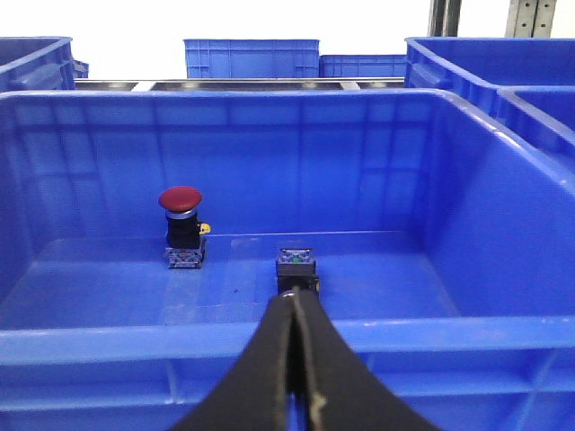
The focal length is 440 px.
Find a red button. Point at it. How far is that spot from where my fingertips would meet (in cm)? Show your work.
Where the fingertips would meet: pixel (293, 325), depth ≈ 11.7 cm
Red button: pixel (181, 199), depth ≈ 39.6 cm
Forward = object depth - fingertip depth = 39.6 - 11.7 = 27.9 cm
Right of the fingertips ≈ -9.9 cm
Down from the fingertips ≈ -3.8 cm
Straight-line distance = sqrt(forward^2 + right^2 + down^2) = sqrt(27.9^2 + (-9.9)^2 + (-3.8)^2) = 29.8 cm
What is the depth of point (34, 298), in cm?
39.0
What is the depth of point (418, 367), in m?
0.155
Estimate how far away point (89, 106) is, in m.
0.400
